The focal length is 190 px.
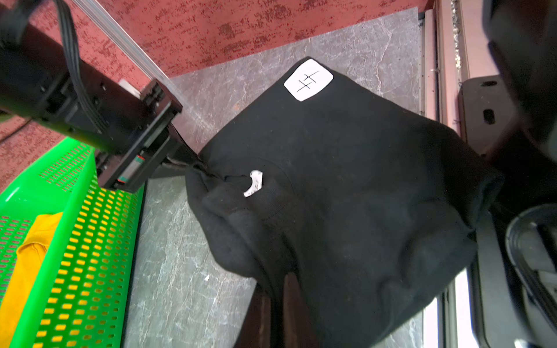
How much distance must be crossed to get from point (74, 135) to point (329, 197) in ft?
0.699

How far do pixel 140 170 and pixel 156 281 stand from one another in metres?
0.133

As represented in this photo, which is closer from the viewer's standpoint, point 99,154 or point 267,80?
point 99,154

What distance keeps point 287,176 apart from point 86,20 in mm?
698

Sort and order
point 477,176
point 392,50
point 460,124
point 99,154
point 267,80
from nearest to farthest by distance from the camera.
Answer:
point 477,176
point 460,124
point 99,154
point 392,50
point 267,80

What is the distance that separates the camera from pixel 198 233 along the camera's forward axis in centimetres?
24.2

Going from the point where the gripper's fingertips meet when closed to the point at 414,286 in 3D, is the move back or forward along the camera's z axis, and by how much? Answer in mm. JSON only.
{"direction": "forward", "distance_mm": 37}

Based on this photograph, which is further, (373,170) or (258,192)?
(258,192)

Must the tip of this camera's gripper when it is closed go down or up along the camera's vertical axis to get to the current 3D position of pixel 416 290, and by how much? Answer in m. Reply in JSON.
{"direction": "down", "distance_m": 0.025}

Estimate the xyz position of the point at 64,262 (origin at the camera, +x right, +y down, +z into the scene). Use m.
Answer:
(-0.191, 0.076, 0.175)

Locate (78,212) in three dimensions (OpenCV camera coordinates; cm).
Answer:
(-20.1, 3.8, 19.7)

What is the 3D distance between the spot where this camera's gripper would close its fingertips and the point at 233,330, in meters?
0.118

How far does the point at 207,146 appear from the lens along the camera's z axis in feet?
0.974

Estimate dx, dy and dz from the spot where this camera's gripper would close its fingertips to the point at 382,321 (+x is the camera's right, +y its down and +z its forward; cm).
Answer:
(6.9, 4.2, 3.3)

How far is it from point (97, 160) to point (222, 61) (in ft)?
1.443

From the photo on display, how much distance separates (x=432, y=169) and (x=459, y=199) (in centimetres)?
2.8

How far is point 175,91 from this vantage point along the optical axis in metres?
0.492

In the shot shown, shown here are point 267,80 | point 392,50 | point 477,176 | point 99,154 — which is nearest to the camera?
point 477,176

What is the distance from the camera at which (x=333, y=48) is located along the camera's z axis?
1.004 feet

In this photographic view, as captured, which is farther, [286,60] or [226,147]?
[286,60]

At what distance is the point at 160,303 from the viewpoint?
0.710ft

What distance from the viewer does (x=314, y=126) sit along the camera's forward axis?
0.234 meters

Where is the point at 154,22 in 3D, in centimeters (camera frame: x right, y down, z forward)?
(-31.5, -35.9, 50.0)

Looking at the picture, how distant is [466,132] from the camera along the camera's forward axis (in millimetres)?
159

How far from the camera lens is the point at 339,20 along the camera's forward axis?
1.215 feet

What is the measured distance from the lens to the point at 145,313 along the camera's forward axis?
8.58 inches

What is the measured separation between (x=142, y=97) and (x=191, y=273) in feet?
0.600
